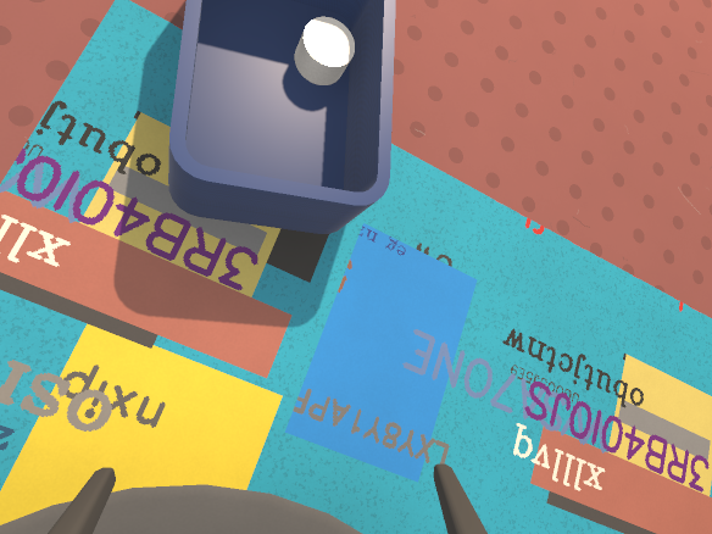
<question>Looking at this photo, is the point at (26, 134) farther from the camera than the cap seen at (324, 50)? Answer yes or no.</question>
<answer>No.</answer>
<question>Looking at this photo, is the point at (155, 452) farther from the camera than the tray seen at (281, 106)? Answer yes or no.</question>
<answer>No.</answer>
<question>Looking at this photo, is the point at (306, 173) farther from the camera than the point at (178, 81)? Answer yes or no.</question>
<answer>Yes.</answer>
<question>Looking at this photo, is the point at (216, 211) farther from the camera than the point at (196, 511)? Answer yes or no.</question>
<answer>Yes.</answer>
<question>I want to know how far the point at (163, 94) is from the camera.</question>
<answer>16.1 cm.</answer>
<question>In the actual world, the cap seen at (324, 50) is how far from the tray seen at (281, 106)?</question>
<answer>2.4 cm.</answer>
